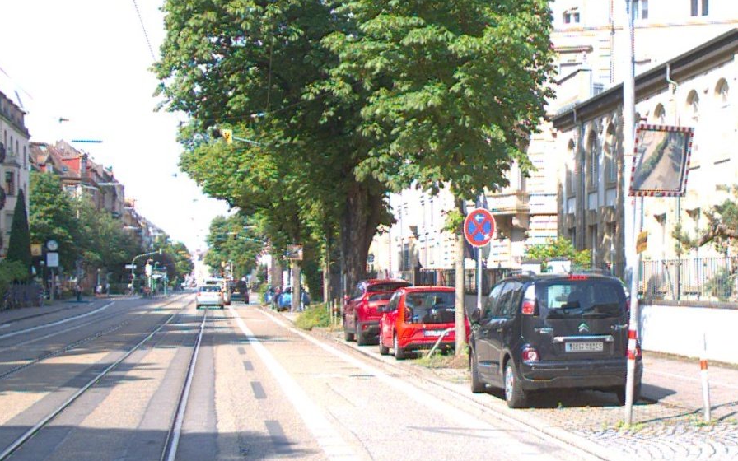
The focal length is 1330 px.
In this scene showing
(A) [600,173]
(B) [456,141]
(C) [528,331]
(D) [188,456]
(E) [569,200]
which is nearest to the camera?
(D) [188,456]

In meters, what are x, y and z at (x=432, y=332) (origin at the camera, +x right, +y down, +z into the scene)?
(1.34, 2.06, 28.11)

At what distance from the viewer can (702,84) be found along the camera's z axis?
40.2 metres

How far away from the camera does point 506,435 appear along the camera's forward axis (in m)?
14.4

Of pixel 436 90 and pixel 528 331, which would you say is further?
pixel 436 90

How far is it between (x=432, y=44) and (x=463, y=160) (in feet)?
7.99

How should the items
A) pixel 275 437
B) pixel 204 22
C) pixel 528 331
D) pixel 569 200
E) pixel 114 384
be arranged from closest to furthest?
pixel 275 437
pixel 528 331
pixel 114 384
pixel 204 22
pixel 569 200

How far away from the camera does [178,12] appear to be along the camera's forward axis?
3969 cm

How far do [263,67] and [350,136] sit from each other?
22.1 feet

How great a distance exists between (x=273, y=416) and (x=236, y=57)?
31.7 metres

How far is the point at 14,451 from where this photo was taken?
41.7ft

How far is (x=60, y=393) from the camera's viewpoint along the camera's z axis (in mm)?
19591

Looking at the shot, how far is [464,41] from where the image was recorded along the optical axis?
2461 centimetres

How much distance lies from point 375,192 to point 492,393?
22.5 meters

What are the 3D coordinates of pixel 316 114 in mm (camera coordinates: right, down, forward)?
(-1613, -3465, 42127)

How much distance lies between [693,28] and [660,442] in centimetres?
5368

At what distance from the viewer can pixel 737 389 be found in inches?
727

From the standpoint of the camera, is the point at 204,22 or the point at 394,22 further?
the point at 204,22

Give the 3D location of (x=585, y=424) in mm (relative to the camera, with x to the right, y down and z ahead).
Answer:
(2466, 2117, 15012)

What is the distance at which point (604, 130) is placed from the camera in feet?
166

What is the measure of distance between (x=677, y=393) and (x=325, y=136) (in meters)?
25.2

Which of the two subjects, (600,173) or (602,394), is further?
(600,173)

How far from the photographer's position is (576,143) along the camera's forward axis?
5433cm
